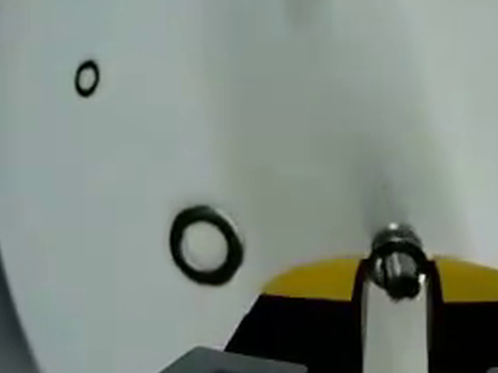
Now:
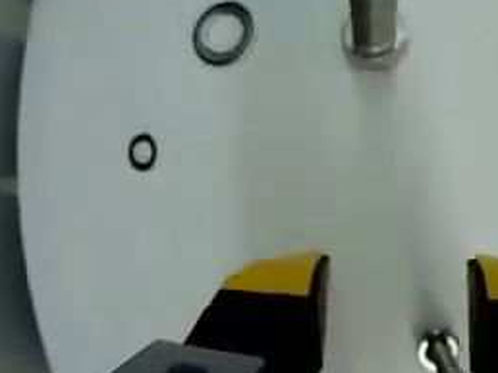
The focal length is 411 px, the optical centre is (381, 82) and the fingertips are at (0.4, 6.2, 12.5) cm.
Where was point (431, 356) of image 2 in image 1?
[388, 264]
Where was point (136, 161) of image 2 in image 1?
[81, 89]
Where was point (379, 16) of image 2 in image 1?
out of view
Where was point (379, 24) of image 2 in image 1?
out of view
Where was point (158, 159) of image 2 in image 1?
[101, 81]
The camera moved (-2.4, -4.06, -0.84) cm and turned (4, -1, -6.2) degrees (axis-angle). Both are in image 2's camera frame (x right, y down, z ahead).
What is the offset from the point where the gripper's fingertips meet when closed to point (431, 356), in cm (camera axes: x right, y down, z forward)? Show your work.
Same point in image 1: (388, 264)
Lens distortion: too large to triangulate
Estimated depth: about 14.3 cm
Right of the camera: about 2.1 cm
Down from the camera: about 11.4 cm
From the fingertips = (right, down, depth) - fingertips = (2.1, 11.4, 14.3) - (0.4, 6.2, 12.5) = (1.7, 5.2, 1.8) cm
Would the fingertips close on that exact spot? no
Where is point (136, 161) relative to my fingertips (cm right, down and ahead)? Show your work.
Same point in image 1: (81, 89)
Lens distortion: too large to triangulate
Estimated depth: about 17.7 cm
Right of the camera: about -12.3 cm
Down from the camera: about 4.0 cm
From the fingertips = (right, down, depth) - fingertips = (-12.3, 4.0, 17.7) - (0.4, 6.2, 12.5) = (-12.7, -2.2, 5.2) cm
Would the fingertips close on that exact spot? no
